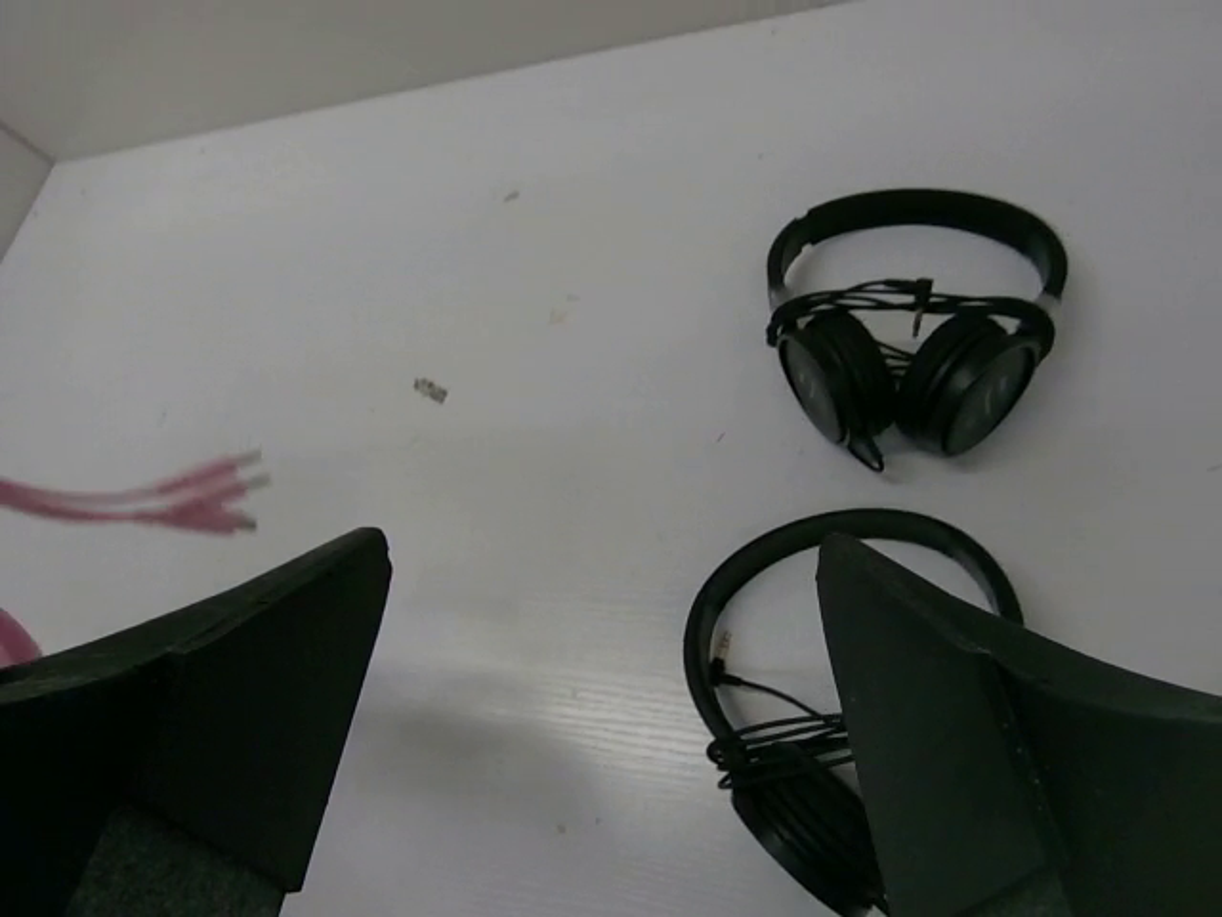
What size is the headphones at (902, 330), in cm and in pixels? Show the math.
True span ≈ 13.5 cm
Opposite edges: (768, 330), (1053, 330)
Apparent span = 1053 − 768 = 285 px
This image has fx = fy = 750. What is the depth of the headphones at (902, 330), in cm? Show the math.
Depth = focal length × true span / apparent span = 750 × 13.5 / 285 = 35.5 cm
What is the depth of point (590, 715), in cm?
38.5
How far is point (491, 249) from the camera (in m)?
0.548
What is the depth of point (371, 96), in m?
0.674
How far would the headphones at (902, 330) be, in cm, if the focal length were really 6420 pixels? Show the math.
Depth = focal length × true span / apparent span = 6420 × 13.5 / 285 = 304.1 cm
